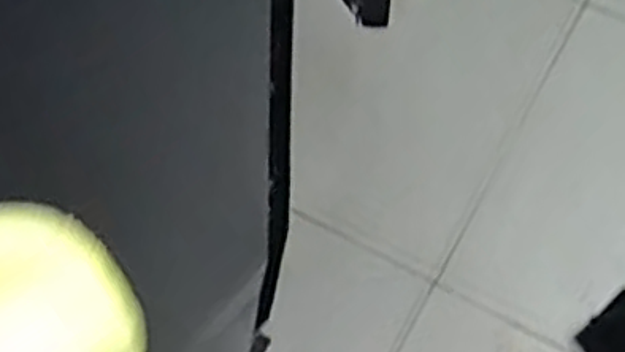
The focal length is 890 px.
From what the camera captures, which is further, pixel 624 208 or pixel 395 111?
pixel 395 111

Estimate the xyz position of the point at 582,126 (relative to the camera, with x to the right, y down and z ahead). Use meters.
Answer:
(0.461, -0.085, 1.495)

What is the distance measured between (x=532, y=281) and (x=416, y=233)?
21.4 cm

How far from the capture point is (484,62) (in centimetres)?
161.7

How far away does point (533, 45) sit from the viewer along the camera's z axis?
162.6 centimetres

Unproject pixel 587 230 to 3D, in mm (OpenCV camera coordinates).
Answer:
(428, 85, 1361)

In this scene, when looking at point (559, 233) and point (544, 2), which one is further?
point (544, 2)

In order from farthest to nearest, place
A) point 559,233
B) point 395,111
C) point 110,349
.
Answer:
point 395,111
point 559,233
point 110,349

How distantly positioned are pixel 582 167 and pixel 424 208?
266 mm

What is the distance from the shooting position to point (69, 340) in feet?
1.061

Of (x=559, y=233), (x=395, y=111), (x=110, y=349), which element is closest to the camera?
(x=110, y=349)

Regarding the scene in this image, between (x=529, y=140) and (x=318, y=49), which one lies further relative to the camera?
(x=318, y=49)

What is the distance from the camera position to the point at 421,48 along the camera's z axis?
1.549m

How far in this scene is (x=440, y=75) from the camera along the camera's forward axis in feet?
4.991

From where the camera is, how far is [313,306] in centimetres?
134.8

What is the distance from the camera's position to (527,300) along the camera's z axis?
1346mm

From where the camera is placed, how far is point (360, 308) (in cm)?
135.1

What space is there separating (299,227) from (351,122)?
0.269 meters

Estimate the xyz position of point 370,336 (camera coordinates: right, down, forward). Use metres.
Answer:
(0.088, 0.243, 1.340)

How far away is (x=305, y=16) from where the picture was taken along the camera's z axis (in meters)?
1.574

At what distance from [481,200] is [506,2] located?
45.6 cm

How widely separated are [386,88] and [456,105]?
130mm

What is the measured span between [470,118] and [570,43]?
298 mm
